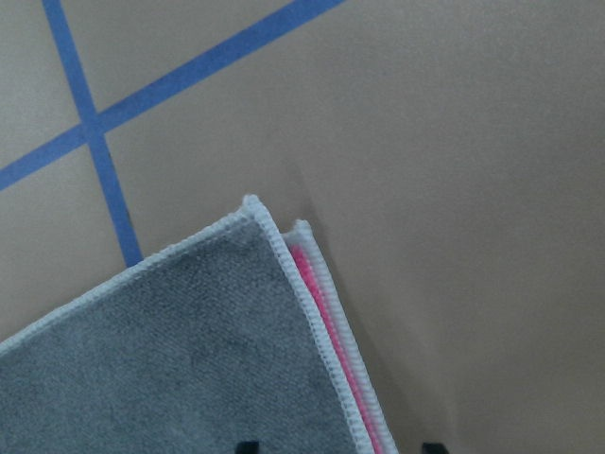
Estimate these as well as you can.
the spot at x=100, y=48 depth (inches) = 8.0
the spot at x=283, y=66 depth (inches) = 6.9
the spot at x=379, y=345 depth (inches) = 6.6
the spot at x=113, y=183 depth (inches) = 8.0
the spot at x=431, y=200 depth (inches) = 6.2
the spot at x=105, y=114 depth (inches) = 8.0
